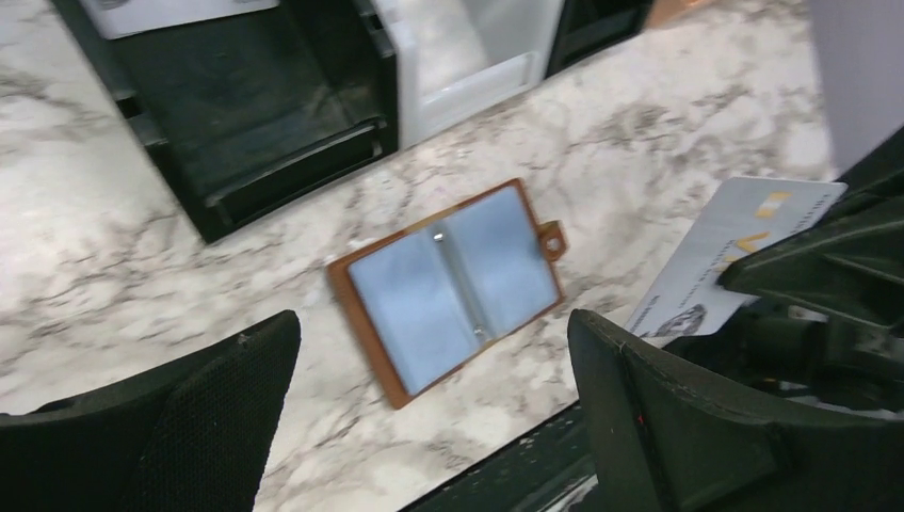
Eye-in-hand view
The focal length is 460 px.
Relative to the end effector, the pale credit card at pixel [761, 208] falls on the right.
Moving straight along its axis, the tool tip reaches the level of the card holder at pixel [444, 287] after eleven centimetres.
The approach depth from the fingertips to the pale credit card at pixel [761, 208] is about four centimetres.
